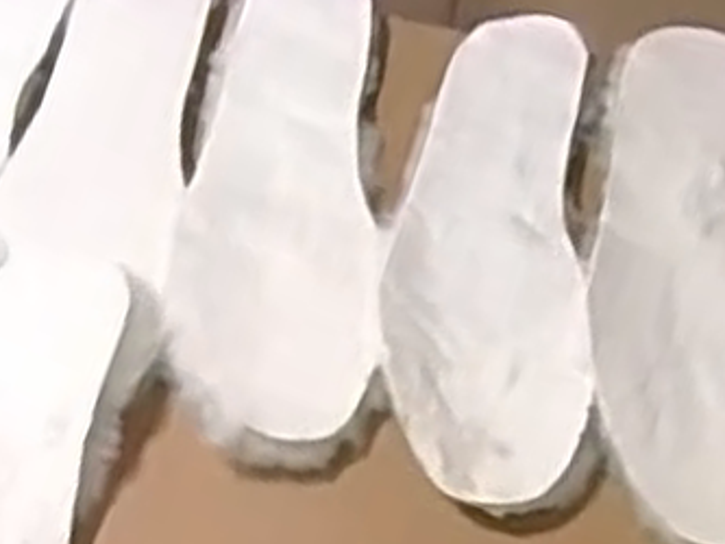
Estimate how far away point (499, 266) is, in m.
0.713
